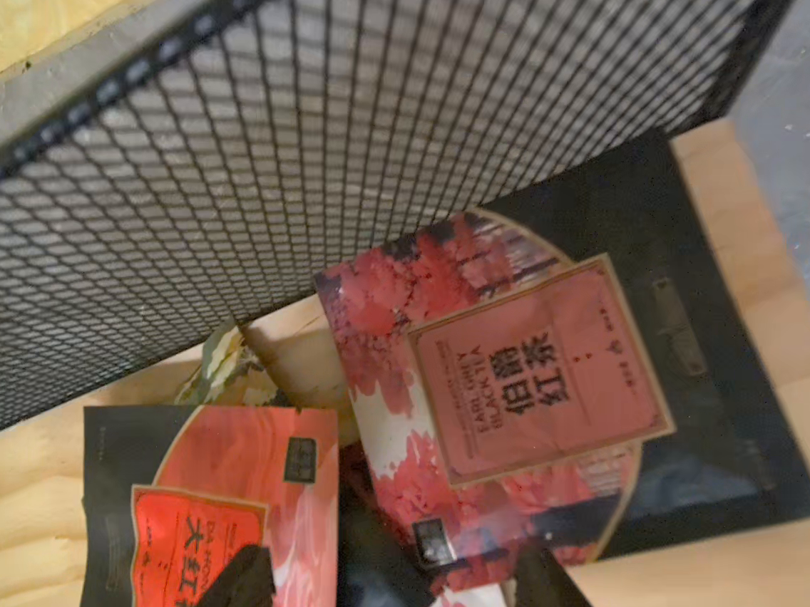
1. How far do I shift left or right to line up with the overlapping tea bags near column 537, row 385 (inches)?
Close to 1.4 inches right.
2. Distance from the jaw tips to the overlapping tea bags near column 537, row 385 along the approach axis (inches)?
The overlapping tea bags near column 537, row 385 is 1.2 inches ahead.
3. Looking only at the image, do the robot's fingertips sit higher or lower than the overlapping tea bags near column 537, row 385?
The robot's fingertips are lower in the image.
